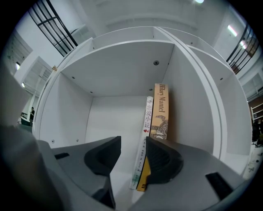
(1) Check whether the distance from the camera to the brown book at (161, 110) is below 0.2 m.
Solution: yes
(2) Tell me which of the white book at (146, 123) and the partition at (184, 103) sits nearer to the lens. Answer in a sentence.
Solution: The partition is nearer the lens.
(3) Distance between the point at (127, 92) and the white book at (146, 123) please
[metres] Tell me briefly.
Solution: About 0.217 m, straight-line.
